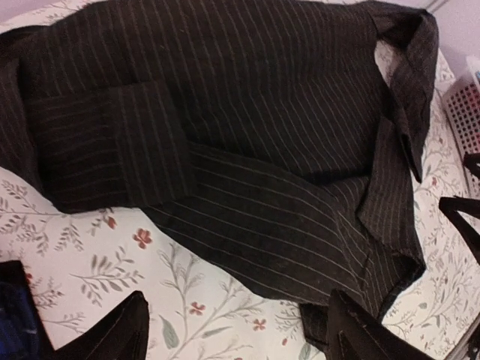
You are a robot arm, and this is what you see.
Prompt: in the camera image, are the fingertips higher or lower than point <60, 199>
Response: Lower

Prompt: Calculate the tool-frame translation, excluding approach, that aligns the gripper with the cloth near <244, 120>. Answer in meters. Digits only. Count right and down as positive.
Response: 0.005, -0.031

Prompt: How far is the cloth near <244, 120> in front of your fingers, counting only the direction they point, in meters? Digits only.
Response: 0.184

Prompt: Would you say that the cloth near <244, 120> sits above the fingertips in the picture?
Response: Yes

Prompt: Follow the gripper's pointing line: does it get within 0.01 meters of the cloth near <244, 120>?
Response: No

